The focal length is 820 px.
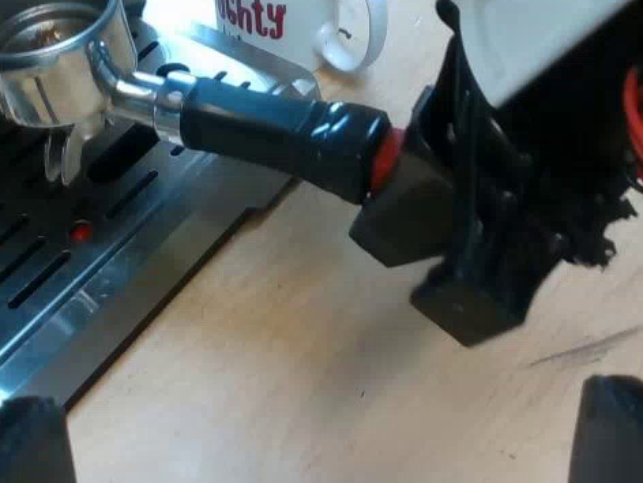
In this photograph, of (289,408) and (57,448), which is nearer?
(57,448)

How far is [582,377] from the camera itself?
40.0 centimetres

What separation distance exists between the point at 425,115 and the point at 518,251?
58 mm

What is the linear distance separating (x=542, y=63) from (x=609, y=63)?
0.016m

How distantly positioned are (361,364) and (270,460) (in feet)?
0.216

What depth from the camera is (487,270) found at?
19.8cm

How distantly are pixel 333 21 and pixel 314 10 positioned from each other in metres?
0.025

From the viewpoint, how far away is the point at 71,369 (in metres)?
0.354

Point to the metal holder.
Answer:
[44, 38]

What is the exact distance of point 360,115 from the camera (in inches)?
10.96

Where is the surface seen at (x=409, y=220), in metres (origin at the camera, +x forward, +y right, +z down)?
(0.267, 0.028, -0.007)

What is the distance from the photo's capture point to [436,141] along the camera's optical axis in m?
0.241

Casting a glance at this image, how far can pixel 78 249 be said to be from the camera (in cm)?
37.3

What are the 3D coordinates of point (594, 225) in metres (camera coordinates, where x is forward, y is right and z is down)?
(0.218, 0.071, -0.004)

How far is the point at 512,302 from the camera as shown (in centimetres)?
19.7

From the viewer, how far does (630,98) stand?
202mm

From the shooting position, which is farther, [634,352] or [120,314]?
[634,352]

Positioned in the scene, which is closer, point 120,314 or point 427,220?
point 427,220
